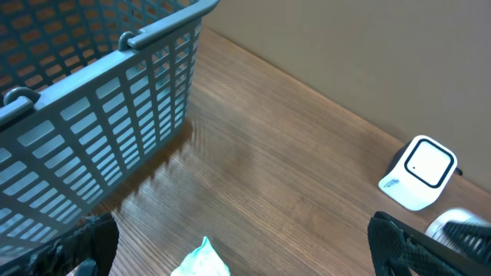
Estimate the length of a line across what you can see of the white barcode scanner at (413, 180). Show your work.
Physical size ≈ 14.2 cm
Edge pixels: (400, 203), (437, 142)
Size in pixels = sqrt((437 - 400)^2 + (203 - 142)^2) = 71 px
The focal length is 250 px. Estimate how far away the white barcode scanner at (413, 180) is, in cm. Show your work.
Distance from the camera = focal length * physical size / size in pixels = 250 * 14.2 / 71 = 50.0 cm
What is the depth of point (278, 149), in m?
0.529
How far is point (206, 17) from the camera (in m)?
0.697
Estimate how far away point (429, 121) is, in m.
0.531
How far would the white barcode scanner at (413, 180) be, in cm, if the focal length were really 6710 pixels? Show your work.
Distance from the camera = focal length * physical size / size in pixels = 6710 * 14.2 / 71 = 1342.0 cm
